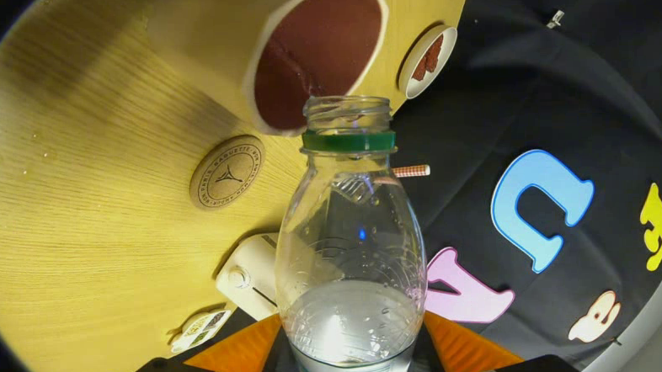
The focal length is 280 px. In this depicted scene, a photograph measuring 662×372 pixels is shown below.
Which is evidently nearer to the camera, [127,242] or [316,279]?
[316,279]

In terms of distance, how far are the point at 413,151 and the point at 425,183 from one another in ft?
0.32

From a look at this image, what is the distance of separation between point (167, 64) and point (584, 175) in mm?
956

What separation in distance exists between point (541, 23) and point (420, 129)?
679 millimetres

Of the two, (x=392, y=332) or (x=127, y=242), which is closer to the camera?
(x=392, y=332)

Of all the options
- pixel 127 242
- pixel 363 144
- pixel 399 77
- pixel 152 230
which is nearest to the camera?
pixel 363 144

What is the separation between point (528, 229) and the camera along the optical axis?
1.925ft

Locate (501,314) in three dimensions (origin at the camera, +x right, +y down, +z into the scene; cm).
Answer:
(45.6, 40.0, 56.7)

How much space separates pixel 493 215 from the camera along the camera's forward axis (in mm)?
615

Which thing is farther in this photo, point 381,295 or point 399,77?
point 399,77

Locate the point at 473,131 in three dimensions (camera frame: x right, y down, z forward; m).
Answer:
(0.378, -0.172, 0.657)

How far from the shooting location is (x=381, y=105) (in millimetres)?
84

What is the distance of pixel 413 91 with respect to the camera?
1.893ft

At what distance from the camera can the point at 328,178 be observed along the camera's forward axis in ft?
0.29

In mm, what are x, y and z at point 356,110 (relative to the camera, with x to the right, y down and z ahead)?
(8, -27, 83)

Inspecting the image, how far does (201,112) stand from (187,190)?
0.09 metres

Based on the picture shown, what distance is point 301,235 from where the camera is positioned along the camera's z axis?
9.1 centimetres

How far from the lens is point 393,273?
0.09m

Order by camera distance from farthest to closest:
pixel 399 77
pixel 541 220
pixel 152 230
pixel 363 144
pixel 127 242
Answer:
pixel 541 220
pixel 399 77
pixel 152 230
pixel 127 242
pixel 363 144

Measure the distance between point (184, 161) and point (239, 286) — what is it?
9.30 inches

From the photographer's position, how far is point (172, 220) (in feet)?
0.79

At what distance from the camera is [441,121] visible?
68.0cm

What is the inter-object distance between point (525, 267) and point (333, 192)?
29.47 inches
